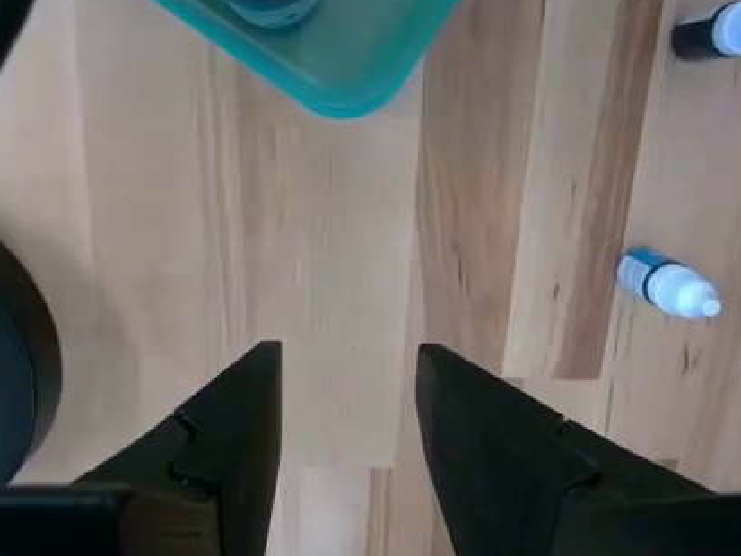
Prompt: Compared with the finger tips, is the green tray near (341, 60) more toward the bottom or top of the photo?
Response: Top.

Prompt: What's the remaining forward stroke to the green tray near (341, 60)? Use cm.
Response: 14.4 centimeters.

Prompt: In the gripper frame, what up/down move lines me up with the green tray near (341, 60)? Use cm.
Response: Up: 5.6 centimeters.

